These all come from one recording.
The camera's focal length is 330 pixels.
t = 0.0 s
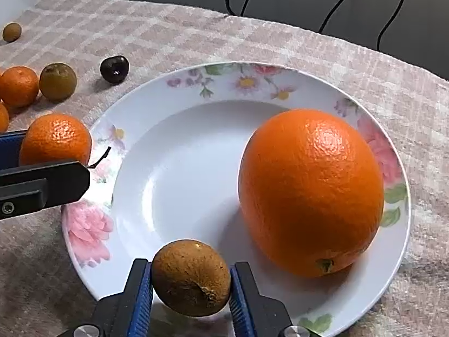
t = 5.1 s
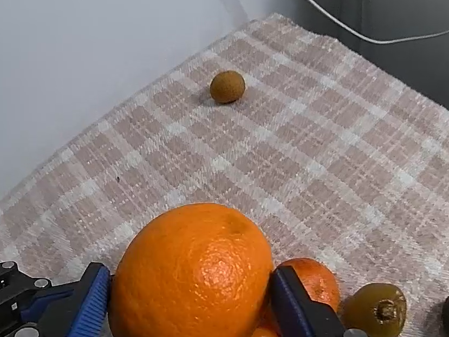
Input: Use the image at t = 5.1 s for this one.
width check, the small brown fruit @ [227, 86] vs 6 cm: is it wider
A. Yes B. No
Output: B
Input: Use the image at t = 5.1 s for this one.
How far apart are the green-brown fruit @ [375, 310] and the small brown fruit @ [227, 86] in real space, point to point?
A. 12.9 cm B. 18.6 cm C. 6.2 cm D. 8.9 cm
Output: B
